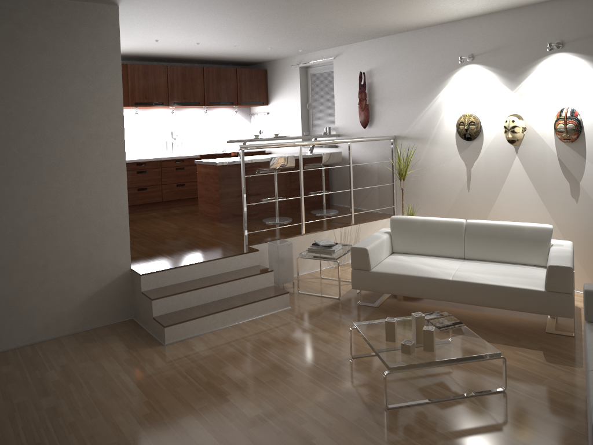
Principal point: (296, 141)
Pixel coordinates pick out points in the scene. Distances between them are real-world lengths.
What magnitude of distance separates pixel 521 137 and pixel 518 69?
0.70 metres

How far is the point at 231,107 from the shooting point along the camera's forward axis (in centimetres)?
926

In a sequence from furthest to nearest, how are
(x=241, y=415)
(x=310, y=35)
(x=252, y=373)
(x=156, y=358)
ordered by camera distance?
(x=310, y=35) > (x=156, y=358) > (x=252, y=373) > (x=241, y=415)

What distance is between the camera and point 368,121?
272 inches

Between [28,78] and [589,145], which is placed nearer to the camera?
[28,78]

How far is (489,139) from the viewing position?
18.1 ft

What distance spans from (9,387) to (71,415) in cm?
68

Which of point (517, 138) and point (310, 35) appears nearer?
point (517, 138)

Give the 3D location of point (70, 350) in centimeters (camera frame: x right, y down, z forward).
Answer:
(-176, 163, 395)

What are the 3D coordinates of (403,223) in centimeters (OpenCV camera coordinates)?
(106, 81, 501)

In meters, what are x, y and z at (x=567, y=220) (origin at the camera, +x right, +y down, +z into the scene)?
(2.61, 0.76, 4.88)

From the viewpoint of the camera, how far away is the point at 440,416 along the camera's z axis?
2.90m

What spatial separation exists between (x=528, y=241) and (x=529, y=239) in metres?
0.02

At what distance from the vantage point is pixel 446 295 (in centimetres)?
418

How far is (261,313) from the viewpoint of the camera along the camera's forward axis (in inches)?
178

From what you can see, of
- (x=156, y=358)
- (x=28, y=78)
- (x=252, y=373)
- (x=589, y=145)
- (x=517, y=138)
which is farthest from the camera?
(x=517, y=138)

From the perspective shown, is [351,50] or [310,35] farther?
[351,50]

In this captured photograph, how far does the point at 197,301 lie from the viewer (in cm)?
442

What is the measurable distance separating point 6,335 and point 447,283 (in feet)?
11.6

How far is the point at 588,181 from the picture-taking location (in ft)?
15.5

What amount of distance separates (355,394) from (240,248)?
2269 mm

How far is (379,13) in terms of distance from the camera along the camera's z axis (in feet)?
17.0

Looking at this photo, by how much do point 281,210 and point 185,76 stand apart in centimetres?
270
